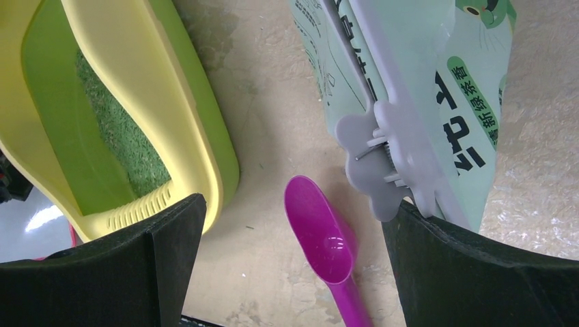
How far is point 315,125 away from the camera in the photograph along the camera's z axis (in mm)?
336

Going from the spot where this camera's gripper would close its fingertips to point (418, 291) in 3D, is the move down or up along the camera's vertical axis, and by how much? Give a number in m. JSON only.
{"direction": "down", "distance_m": 0.029}

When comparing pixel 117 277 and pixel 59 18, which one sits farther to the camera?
pixel 59 18

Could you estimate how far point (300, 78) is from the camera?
1.094 feet

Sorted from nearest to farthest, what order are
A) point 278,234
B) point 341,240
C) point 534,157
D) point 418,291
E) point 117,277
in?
point 117,277 → point 418,291 → point 534,157 → point 341,240 → point 278,234

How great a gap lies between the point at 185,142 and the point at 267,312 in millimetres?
272

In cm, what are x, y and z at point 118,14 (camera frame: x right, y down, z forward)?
(-17.5, -15.3, 29.1)

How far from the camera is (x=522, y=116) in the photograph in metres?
0.252

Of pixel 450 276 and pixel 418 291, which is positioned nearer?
pixel 450 276

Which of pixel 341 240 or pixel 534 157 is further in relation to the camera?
pixel 341 240

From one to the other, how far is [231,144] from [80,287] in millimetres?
316

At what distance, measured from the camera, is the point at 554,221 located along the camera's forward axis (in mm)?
256

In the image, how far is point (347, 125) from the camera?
0.112 m

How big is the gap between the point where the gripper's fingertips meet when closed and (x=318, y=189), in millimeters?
140

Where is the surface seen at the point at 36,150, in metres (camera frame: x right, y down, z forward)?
(-0.361, -0.025, 0.409)

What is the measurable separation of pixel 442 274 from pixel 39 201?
70.6 centimetres

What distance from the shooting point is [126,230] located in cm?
9.6

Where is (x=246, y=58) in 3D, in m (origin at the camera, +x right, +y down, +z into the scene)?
(-0.059, -0.133, 0.359)

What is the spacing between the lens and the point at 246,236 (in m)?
0.410

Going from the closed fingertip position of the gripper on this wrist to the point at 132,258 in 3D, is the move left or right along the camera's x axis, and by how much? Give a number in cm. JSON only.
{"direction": "left", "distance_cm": 4.4}

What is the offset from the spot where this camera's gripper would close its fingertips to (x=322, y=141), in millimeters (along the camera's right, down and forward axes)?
(33, -46, 186)

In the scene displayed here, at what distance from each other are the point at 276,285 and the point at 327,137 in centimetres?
21.7

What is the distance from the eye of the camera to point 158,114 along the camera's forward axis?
28.7 cm

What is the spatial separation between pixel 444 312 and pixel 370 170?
53 mm

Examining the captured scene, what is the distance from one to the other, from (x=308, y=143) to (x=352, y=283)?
0.544ft

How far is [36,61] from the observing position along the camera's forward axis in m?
0.436

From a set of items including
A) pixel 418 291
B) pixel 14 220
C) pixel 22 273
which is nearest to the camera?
pixel 22 273
